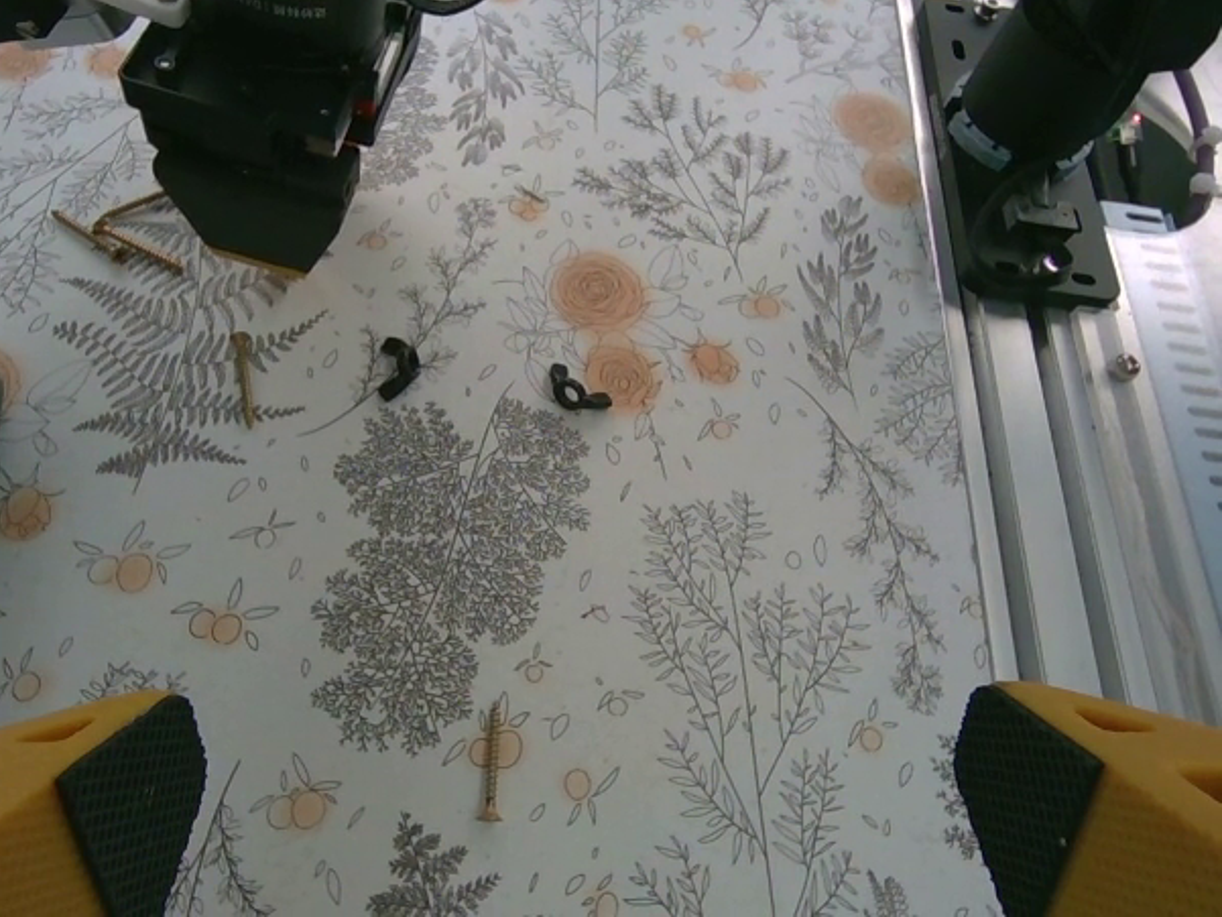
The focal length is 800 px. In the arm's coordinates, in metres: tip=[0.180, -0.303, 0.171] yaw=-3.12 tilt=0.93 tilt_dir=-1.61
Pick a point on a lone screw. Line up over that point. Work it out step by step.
Lone screw: pixel (493, 759)
Spot straight below the gripper: (535, 803)
Offset right in the picture ≈ -0.014 m
Offset up in the picture ≈ 0.012 m
Picture right, in the arm's axes = (cos(yaw), sin(yaw)) = (cos(-3.12), sin(-3.12)) = (-1.000, -0.022)
Picture up, in the arm's axes = (-sin(yaw), cos(yaw)) = (0.022, -1.000)
Move = offset right × picture right + offset up × picture up = -0.014 × (-1.000, -0.022) + 0.012 × (0.022, -1.000) = (0.014, -0.012) m
New position = tip + move = (0.180, -0.303) + (0.014, -0.012) = (0.194, -0.315) m
Distance to move = √(0.014² + (-0.012)²) = 0.018 m
Lined up before the move (within 0.02 m)? 0.018 < 0.02, so yes
